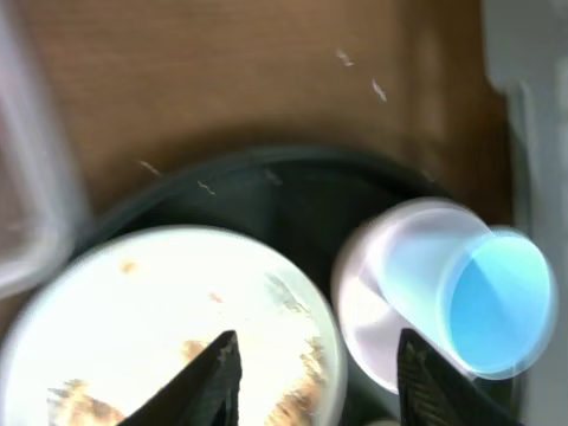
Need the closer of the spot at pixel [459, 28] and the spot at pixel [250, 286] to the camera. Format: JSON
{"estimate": "spot at pixel [250, 286]"}
